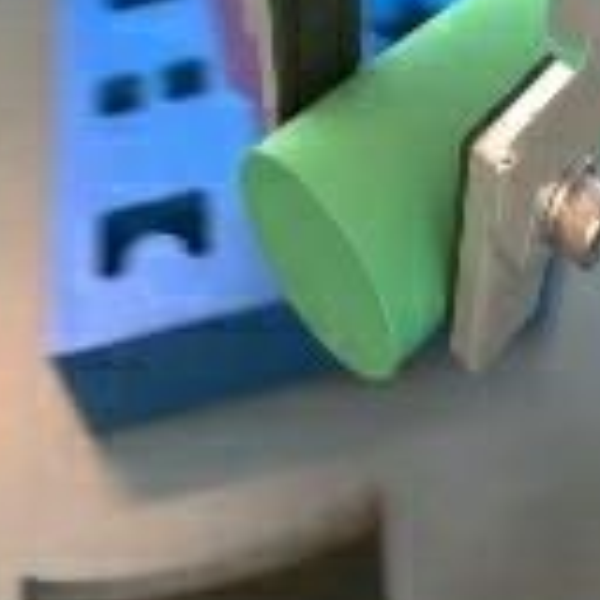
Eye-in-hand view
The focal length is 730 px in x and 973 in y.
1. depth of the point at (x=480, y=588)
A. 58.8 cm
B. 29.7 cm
B
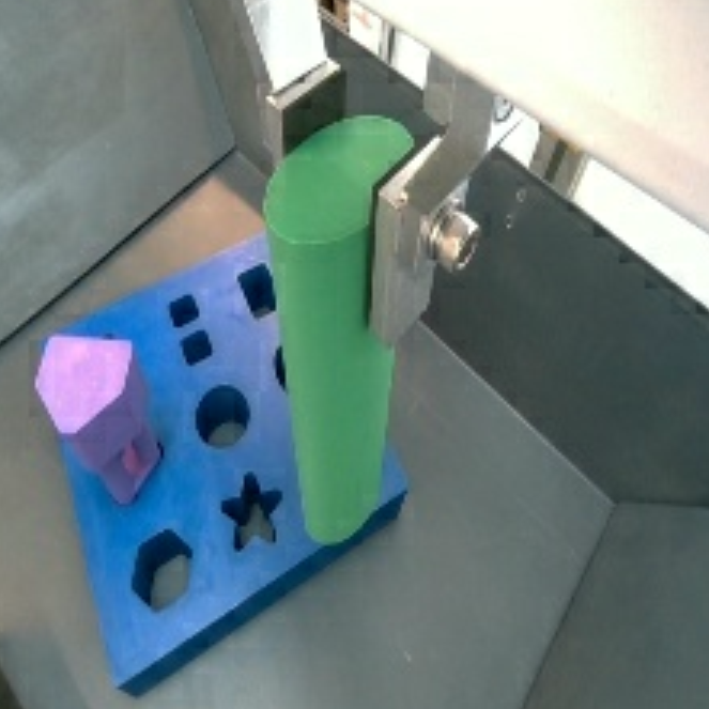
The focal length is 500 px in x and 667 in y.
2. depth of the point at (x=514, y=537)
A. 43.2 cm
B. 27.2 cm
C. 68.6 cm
A
